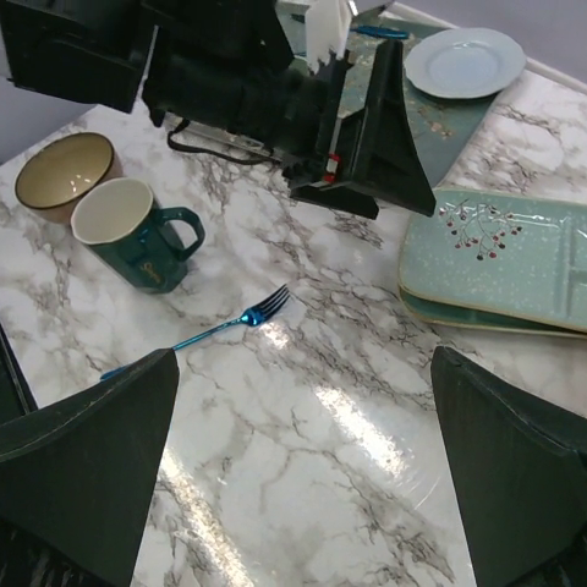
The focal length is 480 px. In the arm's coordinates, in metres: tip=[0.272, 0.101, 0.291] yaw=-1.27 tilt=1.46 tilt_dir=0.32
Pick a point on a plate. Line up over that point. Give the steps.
Plate: at (568, 265)
Spot straight below the gripper: (377, 512)
Gap right in the image ≈ 0.188 m
Gap up in the image ≈ 0.192 m
Image right, in the arm's axes = (cos(yaw), sin(yaw)) = (cos(-1.27), sin(-1.27)) = (0.296, -0.955)
Image up, in the arm's axes = (-sin(yaw), cos(yaw)) = (0.955, 0.296)
Move = gap right × image right + gap up × image up = 0.188 × (0.296, -0.955) + 0.192 × (0.955, 0.296) = (0.239, -0.123) m
Goal = tip + move = (0.272, 0.101) + (0.239, -0.123) = (0.511, -0.022) m
Length of the move = √(0.239² + (-0.123)²) = 0.269 m
Already lined up (within 0.02 m)? 0.269 ≥ 0.02, so no
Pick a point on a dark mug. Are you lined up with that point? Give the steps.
Dark mug: at (119, 220)
Spot straight below the gripper: (377, 512)
Gap right in the image ≈ -0.219 m
Gap up in the image ≈ 0.246 m
Image right, in the arm's axes = (cos(yaw), sin(yaw)) = (cos(-1.27), sin(-1.27)) = (0.296, -0.955)
Image up, in the arm's axes = (-sin(yaw), cos(yaw)) = (0.955, 0.296)
Move = gap right × image right + gap up × image up = -0.219 × (0.296, -0.955) + 0.246 × (0.955, 0.296) = (0.170, 0.282) m
Goal = tip + move = (0.272, 0.101) + (0.170, 0.282) = (0.442, 0.383) m
Length of the move = √(0.170² + 0.282²) = 0.329 m
Lined up (within 0.02 m)? 0.329 ≥ 0.02, so no
